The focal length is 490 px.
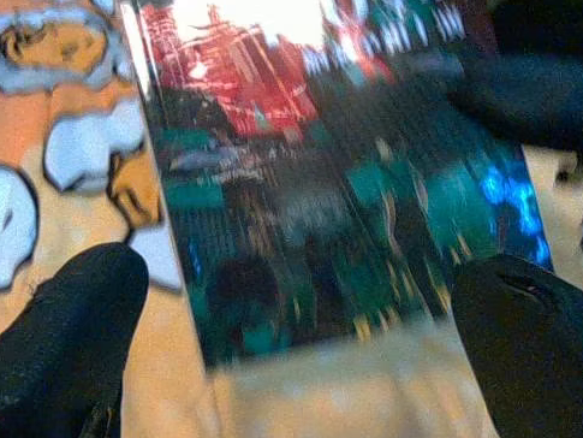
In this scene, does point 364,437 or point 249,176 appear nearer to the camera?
point 249,176

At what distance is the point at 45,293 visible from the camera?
7.5 centimetres

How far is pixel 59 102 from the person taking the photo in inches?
16.75

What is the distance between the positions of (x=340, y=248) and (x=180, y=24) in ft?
0.344

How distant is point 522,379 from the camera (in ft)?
0.258

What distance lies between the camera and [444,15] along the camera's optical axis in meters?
0.200

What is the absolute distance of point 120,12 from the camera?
0.595 feet

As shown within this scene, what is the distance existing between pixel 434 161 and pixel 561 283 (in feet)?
0.382

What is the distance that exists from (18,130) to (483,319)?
405mm

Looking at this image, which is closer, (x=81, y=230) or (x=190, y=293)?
(x=190, y=293)

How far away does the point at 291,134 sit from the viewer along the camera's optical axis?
0.623 feet

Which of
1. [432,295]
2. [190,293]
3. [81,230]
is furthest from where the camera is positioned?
[81,230]

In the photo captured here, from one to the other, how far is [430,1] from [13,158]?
1.034ft

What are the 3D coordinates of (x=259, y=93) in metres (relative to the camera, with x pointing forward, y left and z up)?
(0.190, 0.013, 0.048)

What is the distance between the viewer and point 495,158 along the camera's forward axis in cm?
19.5

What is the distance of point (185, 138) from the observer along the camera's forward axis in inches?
7.12

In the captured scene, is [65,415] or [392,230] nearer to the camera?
[65,415]

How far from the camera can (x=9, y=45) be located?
0.498 meters

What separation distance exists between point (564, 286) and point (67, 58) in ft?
1.695

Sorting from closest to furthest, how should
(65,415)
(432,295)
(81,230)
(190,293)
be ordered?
1. (65,415)
2. (190,293)
3. (432,295)
4. (81,230)

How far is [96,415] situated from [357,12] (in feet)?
0.585

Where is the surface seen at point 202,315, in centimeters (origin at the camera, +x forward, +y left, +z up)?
(16.8, 3.1, -3.4)

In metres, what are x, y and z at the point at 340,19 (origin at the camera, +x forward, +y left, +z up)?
(0.200, -0.019, 0.079)
